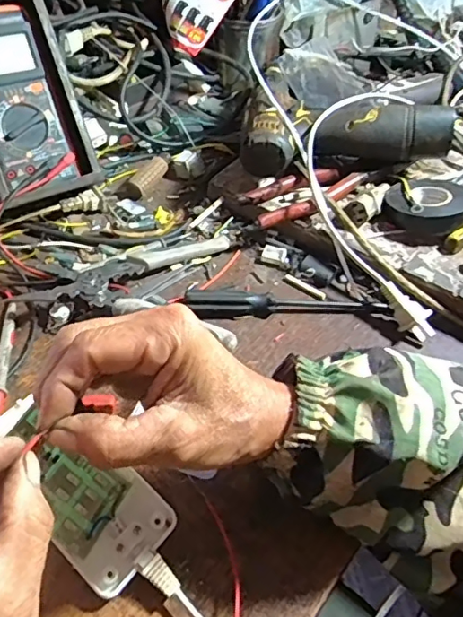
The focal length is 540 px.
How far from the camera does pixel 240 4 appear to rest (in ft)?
2.116

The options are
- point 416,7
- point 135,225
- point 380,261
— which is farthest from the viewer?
point 416,7

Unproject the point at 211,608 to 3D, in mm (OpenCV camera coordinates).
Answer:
(-12, 169, 315)

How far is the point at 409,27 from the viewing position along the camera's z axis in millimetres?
722

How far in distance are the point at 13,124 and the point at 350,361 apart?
1.297ft

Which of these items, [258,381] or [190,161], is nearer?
[258,381]

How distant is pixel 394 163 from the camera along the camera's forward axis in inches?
20.92

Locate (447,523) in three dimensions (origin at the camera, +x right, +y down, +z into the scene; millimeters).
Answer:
(119, 119, 318)

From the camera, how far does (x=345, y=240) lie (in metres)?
0.489

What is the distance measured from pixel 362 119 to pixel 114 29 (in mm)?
355

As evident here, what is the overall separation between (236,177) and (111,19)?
289 millimetres

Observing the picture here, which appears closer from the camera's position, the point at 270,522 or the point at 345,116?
the point at 270,522

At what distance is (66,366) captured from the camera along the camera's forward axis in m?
0.248

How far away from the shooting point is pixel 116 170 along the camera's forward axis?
596 mm

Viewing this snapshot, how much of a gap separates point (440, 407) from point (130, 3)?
2.027 ft

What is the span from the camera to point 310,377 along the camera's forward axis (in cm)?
31.2

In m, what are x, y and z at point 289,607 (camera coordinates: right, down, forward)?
(0.032, 0.168, 0.319)

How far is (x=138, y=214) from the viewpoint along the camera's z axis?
54.0cm

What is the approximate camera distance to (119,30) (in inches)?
25.59

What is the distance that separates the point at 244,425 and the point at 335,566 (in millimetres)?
127

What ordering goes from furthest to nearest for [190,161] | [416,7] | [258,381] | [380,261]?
[416,7] > [190,161] > [380,261] > [258,381]

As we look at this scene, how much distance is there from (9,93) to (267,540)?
44.9 centimetres

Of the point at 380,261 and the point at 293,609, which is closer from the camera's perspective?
the point at 293,609
